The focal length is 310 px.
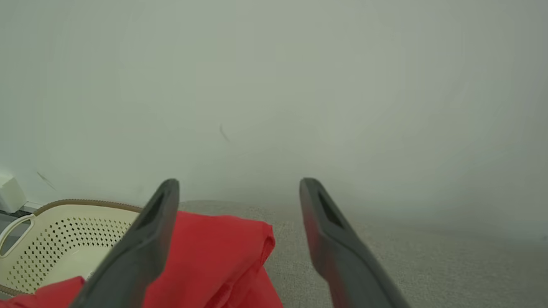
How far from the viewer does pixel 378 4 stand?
1.154ft

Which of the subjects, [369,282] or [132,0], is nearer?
[369,282]

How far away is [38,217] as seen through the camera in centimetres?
52.7

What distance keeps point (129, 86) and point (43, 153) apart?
0.27m

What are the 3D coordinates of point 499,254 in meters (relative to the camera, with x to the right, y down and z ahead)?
(0.251, 0.112, 0.363)

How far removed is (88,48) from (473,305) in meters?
0.56

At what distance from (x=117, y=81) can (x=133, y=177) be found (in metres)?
0.18

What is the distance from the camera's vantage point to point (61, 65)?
1.454ft

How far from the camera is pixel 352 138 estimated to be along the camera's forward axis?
1.433 ft

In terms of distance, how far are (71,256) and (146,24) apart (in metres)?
0.48

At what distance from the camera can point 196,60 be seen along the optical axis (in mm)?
412

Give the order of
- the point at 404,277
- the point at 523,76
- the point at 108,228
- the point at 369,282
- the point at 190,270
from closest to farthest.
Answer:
the point at 369,282 → the point at 190,270 → the point at 404,277 → the point at 523,76 → the point at 108,228

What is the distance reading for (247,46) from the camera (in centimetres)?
39.4

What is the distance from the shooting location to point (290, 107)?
1.406ft

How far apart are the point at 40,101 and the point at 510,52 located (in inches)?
26.70

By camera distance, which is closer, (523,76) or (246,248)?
(246,248)

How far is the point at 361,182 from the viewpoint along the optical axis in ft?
1.55

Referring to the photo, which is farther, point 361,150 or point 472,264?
point 361,150

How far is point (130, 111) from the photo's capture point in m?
0.47

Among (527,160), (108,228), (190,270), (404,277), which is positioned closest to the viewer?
(190,270)

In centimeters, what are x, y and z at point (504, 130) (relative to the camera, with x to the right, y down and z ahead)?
(28.1, -2.8, 40.2)

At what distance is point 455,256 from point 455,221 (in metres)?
0.15

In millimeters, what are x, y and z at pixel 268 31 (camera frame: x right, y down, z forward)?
(-8, -152, 381)
